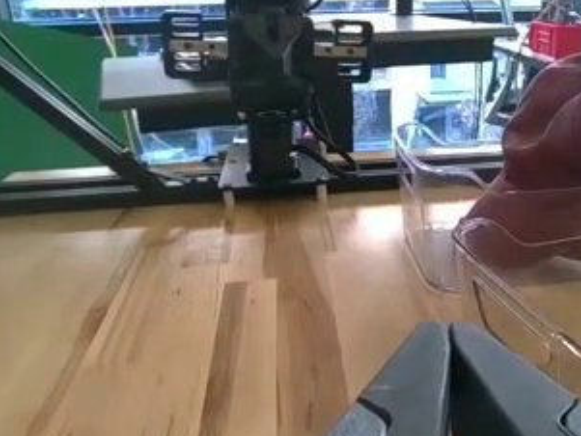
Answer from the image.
the point at (369,205) depth (centimeters): 70.6
sensor-to-point at (180,272) distance (centimeters): 57.7
camera range to the point at (572,116) (centimeters): 44.9
the point at (132,259) observed depth (centimeters): 61.5
the point at (325,64) depth (from camera) (centimeters): 60.9
camera depth of the point at (359,234) (centimeters): 62.6
depth reading for the point at (195,272) (centimeters): 57.4
the point at (572,116) distance from the point at (359,234) (centimeters): 24.6
